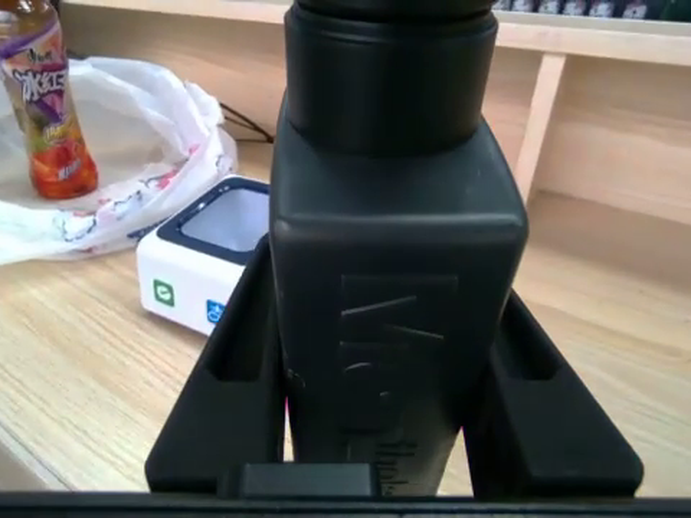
> Could you estimate how far the bottle at (386,274) is from the camera? (in cm)
6.4 cm
> I'd like the distance from the camera to the scanner at (208,259). (in cm)
29.8 cm
> How much extra distance from the camera does the point at (249,315) have compared with the point at (423,302)? (in cm)
2.7 cm
